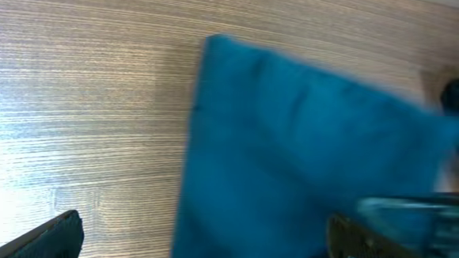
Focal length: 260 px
Q: Would lining up on the cloth at column 306, row 142 mean heading right?
(A) No
(B) Yes
A: B
Q: How much farther forward along the tool axis is the cloth at column 306, row 142 than the fingertips?
(A) 0.42 m
(B) 0.20 m
A: B
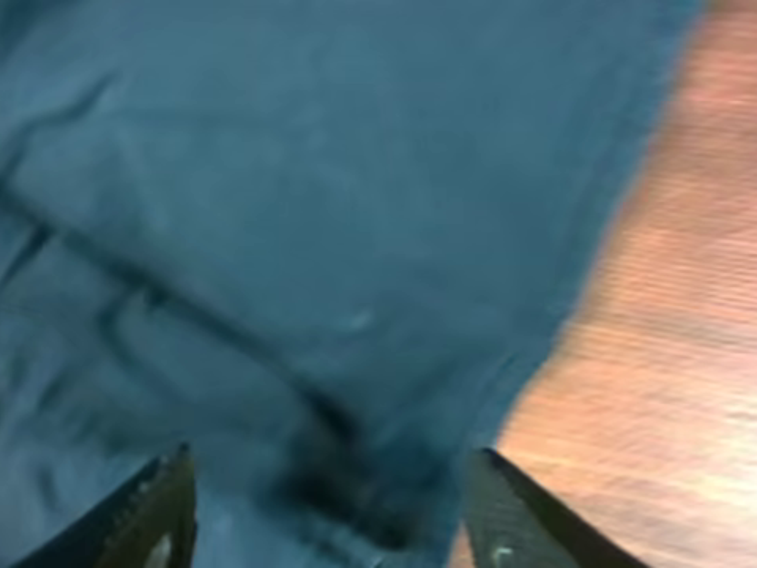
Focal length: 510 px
Q: Would lining up on the cloth at column 224, row 215 mean heading right?
(A) Yes
(B) No
A: B
Q: How much farther forward along the tool axis is the cloth at column 224, row 215 than the fingertips?
(A) 0.22 m
(B) 0.15 m
(C) 0.10 m
A: C
